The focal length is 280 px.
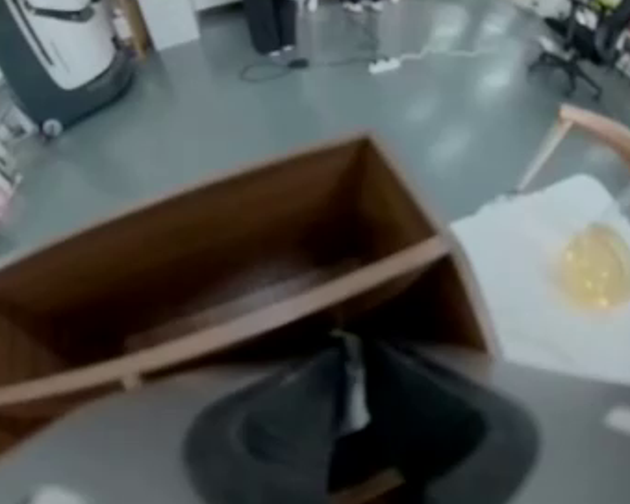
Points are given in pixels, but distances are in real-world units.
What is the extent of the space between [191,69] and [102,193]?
1.106 m

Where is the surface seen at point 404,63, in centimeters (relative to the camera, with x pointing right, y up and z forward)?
(59.0, 125.5, 154.2)

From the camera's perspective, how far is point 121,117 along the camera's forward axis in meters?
1.502

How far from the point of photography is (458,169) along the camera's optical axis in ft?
3.793

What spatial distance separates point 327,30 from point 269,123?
123.0cm

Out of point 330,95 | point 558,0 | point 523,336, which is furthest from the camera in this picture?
point 558,0

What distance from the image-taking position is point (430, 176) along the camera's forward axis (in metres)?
1.151

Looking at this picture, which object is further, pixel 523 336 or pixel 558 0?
pixel 558 0

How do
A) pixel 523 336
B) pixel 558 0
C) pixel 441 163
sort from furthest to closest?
pixel 558 0
pixel 441 163
pixel 523 336

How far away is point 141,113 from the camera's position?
149.6 centimetres

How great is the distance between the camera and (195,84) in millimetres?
1587

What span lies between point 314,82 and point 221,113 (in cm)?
58.7

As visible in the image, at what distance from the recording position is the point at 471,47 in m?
1.647

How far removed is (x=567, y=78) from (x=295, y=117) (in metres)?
2.285

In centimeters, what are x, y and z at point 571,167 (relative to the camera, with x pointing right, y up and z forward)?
(138.8, 40.6, 110.4)

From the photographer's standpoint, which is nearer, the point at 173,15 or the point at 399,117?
the point at 399,117

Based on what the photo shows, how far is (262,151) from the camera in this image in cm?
128.8

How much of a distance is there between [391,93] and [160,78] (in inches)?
64.37

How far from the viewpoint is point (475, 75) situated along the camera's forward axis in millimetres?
1473

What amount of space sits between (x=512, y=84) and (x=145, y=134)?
7.889ft

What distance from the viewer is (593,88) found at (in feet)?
4.639

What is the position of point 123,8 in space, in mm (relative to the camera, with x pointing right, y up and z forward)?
(-1537, 1741, 1428)
